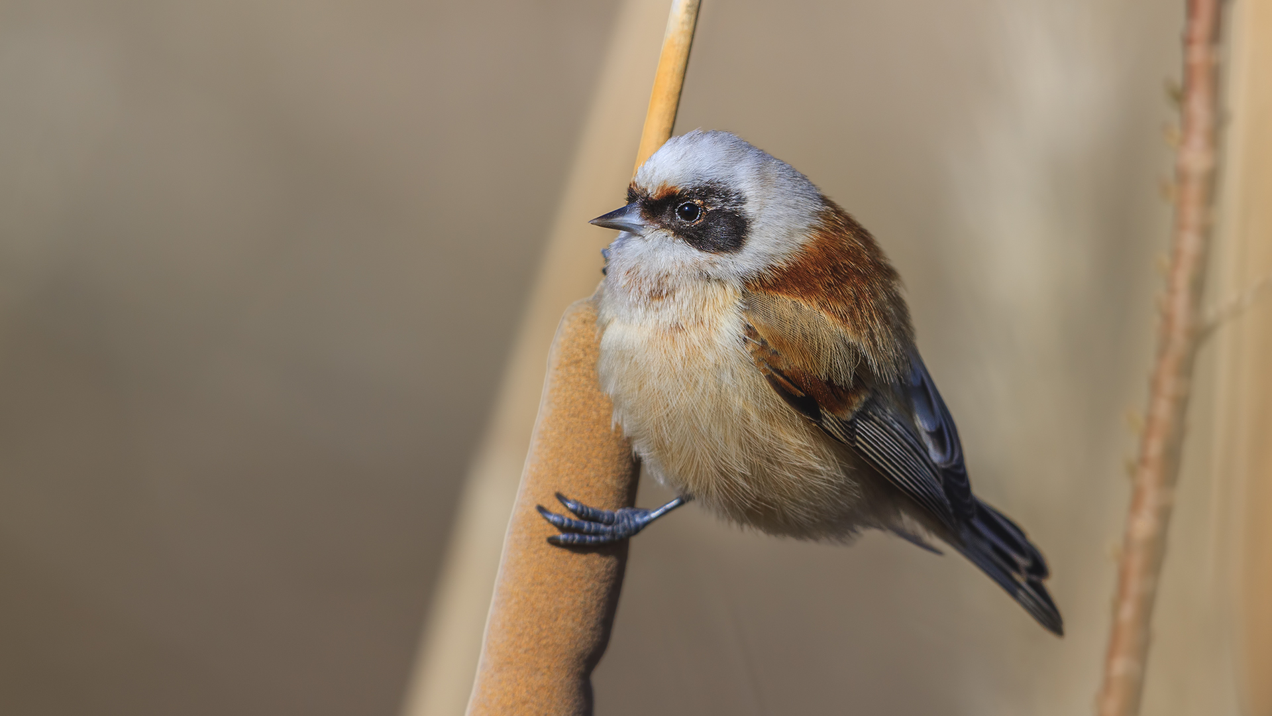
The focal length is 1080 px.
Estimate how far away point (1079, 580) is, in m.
0.173
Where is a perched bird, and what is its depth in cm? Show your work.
Pixel: (776, 368)
Edges: (627, 193), (1055, 632)
Size in the image = sqrt((1055 - 627)^2 + (632 - 193)^2) = 613 px
True size: about 9.3 cm
Distance from the camera = focal length * true size / size in the image = 1080 * 9.3 / 613 = 16.4 cm
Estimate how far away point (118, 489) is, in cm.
22.5
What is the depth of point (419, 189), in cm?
23.9
